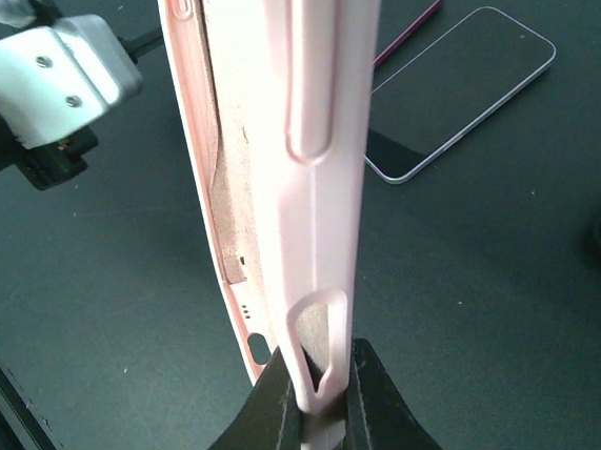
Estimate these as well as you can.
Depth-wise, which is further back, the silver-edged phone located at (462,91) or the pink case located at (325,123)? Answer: The silver-edged phone, I'd say.
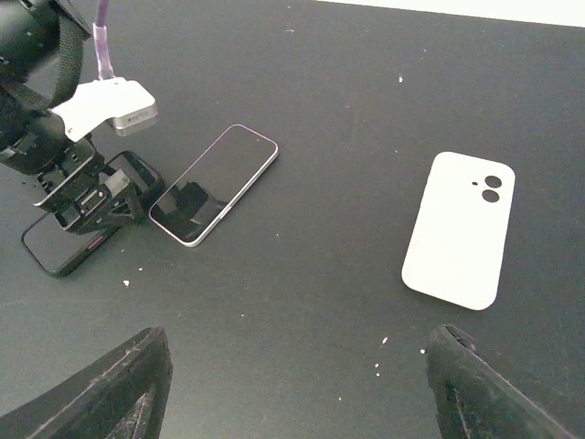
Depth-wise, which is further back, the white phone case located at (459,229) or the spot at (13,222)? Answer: The spot at (13,222), I'd say.
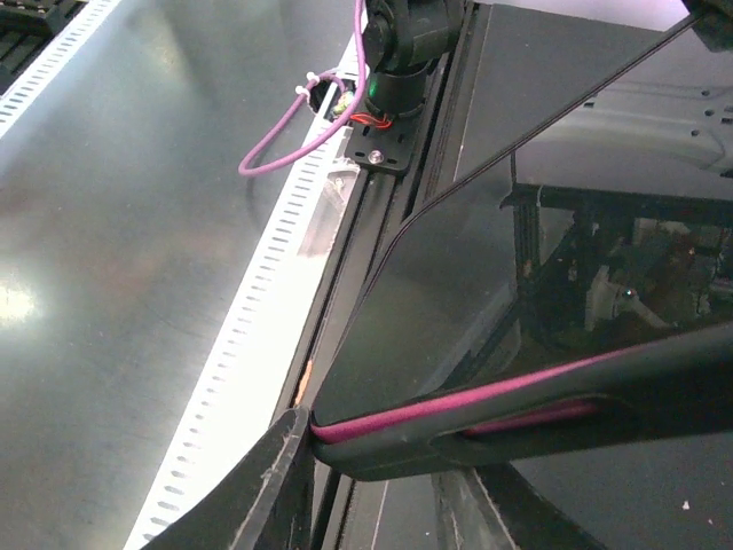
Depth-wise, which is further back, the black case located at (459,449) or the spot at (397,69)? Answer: The spot at (397,69), I'd say.
